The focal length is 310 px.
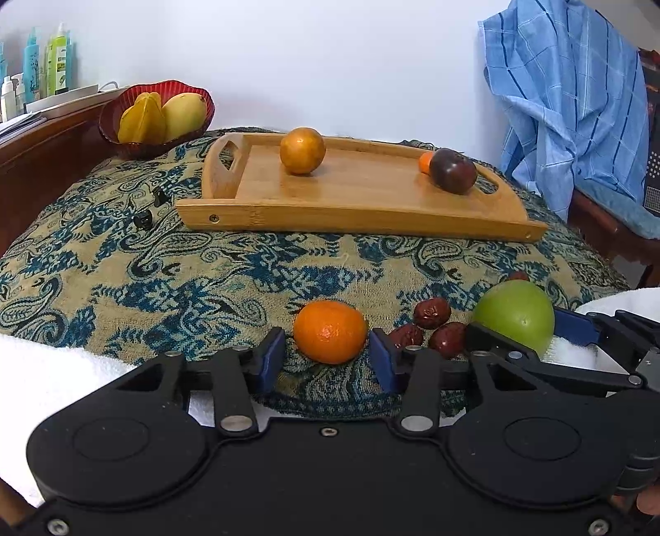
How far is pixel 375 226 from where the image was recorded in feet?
0.84

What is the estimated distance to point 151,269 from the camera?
197mm

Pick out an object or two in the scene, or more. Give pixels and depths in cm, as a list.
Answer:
- wooden tray (371, 193): 32.2 cm
- red dates (431, 312): 18.5 cm
- tangerine (331, 331): 14.8 cm
- dark plum (453, 171): 34.3 cm

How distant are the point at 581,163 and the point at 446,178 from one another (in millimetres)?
685

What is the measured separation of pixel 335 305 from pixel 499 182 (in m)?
0.32

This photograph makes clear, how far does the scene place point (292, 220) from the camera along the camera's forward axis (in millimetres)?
242

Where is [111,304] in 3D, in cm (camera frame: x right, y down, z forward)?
(-14.5, 3.0, 16.7)

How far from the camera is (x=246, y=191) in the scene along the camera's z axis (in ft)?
0.95

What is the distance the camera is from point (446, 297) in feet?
0.70

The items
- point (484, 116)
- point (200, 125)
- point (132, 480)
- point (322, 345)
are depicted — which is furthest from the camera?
point (484, 116)

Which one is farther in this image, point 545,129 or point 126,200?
point 545,129

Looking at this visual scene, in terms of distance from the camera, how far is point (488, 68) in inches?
22.16

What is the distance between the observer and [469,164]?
346mm

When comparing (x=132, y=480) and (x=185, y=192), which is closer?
(x=132, y=480)

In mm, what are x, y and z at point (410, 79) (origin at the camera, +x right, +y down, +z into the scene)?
(202, -441, 642)

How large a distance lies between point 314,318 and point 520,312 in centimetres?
11.7

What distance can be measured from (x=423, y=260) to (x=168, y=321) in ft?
0.63

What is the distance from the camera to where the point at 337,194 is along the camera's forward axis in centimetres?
30.7
